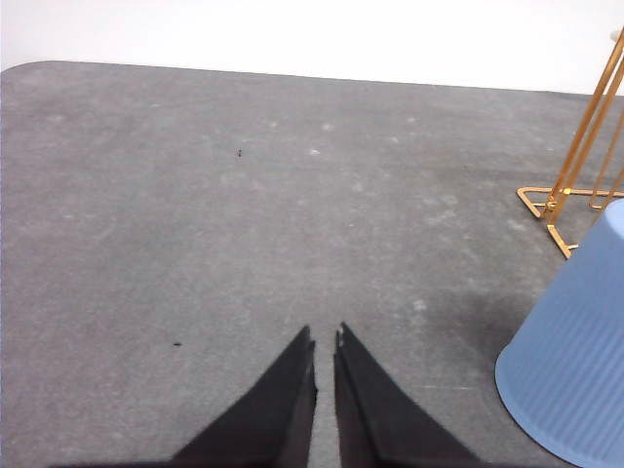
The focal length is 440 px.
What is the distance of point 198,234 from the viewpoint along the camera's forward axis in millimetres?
336

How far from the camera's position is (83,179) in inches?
15.27

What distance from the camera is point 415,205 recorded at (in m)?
0.396

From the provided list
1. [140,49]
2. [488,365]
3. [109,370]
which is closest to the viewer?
[109,370]

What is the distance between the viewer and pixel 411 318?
281 mm

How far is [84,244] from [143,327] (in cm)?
9.8

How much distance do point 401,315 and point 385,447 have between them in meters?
0.215

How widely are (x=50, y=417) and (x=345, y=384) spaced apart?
0.609 feet

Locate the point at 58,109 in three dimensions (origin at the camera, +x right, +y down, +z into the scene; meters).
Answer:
(-0.304, -0.142, 0.509)

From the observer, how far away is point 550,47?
0.670 m

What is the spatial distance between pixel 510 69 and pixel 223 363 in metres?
0.648

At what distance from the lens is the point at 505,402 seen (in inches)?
9.31

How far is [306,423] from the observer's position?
0.100m

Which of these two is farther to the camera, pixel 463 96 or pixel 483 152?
pixel 463 96

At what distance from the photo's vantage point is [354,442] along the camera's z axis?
87 mm

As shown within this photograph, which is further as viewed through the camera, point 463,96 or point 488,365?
point 463,96

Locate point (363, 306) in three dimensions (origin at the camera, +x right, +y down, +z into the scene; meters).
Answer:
(0.025, 0.047, 0.286)

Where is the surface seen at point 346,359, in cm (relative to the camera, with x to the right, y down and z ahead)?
(0.5, 2.9, 10.3)

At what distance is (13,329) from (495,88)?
698mm

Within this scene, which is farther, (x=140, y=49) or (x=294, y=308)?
(x=140, y=49)

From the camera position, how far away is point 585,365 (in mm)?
192

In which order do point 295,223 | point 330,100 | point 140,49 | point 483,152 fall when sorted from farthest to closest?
point 140,49 > point 330,100 > point 483,152 > point 295,223

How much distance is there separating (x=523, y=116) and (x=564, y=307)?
0.479m
